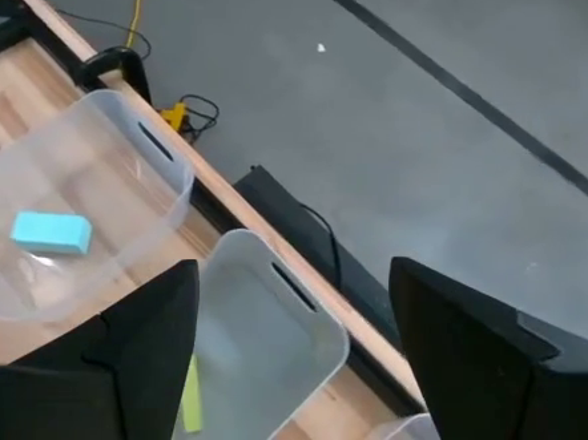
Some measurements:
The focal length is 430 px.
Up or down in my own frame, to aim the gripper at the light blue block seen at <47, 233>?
Down.
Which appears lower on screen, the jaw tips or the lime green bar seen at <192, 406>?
The lime green bar seen at <192, 406>.
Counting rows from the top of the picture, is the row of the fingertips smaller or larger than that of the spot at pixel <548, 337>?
Smaller.
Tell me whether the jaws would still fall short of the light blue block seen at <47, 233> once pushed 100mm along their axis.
Yes.
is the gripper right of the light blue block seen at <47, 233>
Yes.
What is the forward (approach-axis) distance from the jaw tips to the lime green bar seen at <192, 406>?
Roughly 7.0in.
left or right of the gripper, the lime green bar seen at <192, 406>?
Left.
